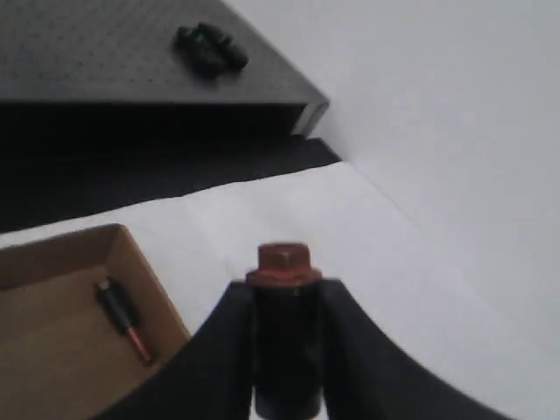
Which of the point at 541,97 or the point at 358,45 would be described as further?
the point at 358,45

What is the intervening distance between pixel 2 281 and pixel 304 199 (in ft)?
1.171

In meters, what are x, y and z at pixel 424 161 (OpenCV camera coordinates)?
(0.207, -0.043, 0.622)

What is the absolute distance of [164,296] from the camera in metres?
0.313

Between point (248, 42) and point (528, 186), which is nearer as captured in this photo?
point (528, 186)

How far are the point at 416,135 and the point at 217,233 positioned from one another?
0.331 m

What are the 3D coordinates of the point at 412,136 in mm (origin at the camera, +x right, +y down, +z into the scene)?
(191, -80, 627)

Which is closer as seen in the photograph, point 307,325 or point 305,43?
point 307,325

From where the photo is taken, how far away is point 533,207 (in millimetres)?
540

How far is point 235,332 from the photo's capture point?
0.288 ft

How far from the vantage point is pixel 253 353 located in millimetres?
108

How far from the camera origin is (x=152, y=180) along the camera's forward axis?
1.561ft

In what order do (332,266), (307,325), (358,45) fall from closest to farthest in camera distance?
(307,325) < (332,266) < (358,45)

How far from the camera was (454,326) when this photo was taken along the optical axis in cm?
52.6

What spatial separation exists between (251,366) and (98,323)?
26.9cm

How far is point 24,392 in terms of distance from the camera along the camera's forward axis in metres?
0.276

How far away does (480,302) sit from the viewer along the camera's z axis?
585 millimetres

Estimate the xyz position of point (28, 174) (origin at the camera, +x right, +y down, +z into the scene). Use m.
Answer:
(-0.232, -0.015, 0.401)

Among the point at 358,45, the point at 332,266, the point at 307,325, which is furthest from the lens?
the point at 358,45

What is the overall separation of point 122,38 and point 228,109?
0.151m

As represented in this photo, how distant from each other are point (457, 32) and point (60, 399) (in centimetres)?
57.0

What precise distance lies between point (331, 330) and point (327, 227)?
46.8 cm

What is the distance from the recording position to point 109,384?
0.304m
